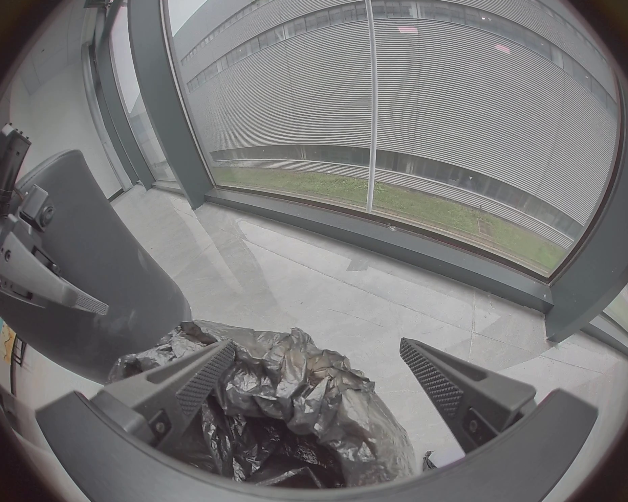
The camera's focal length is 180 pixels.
Along the viewing direction, how far away is the spot at pixel <201, 139>? In centimetres, please. Don't use digits.
Sixty-one centimetres
Which sits further from the lens, the spot at pixel <348, 280> or the spot at pixel <269, 180>?
The spot at pixel <269, 180>
Q: distance between the spot at pixel <348, 280> and the spot at pixel <304, 265>? In centimetres, please. Don't use digits.
Twelve centimetres
Give the depth of the spot at pixel <304, 265> relative to the camera. In centimetres, please. Don't use digits.
Forty-three centimetres
Roughly how far is the spot at pixel <190, 130> from the spot at pixel <269, 180> in the actual scene? In centimetres, please. Don't use digits.
Forty-seven centimetres
The spot at pixel <260, 149> and the spot at pixel <201, 139>: distance? In centimetres, please. Don't use digits.
Thirty-seven centimetres
